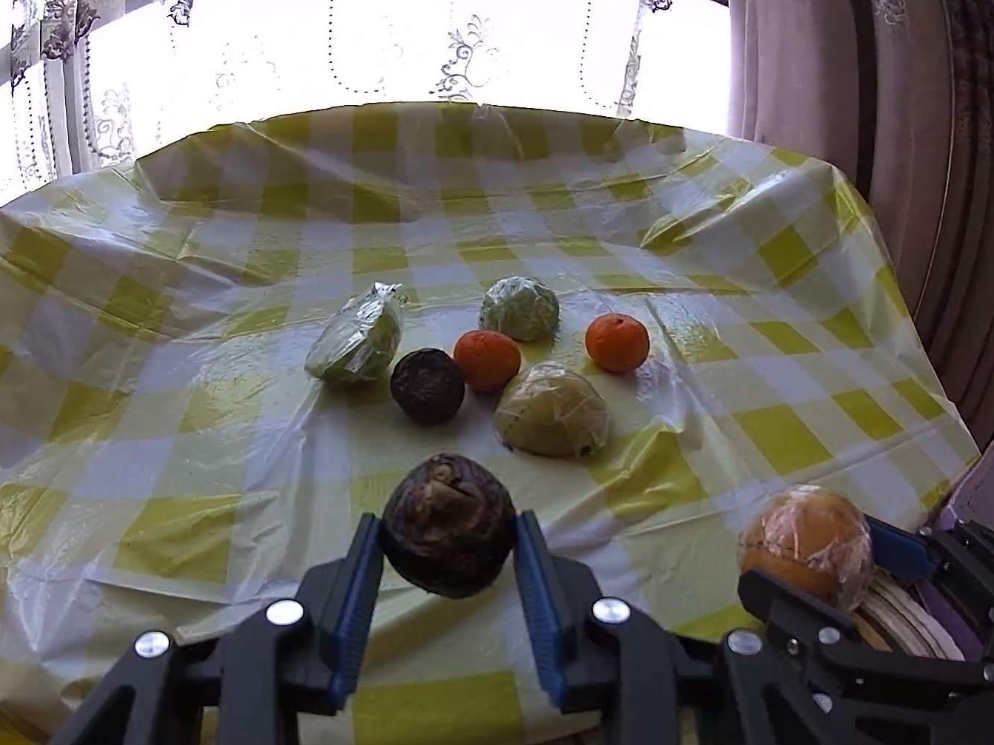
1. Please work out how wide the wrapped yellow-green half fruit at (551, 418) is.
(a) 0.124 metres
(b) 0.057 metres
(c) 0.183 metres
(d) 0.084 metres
b
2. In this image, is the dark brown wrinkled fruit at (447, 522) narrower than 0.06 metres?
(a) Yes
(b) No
a
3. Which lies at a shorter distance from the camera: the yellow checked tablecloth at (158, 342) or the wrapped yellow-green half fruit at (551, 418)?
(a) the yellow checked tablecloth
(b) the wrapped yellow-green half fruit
b
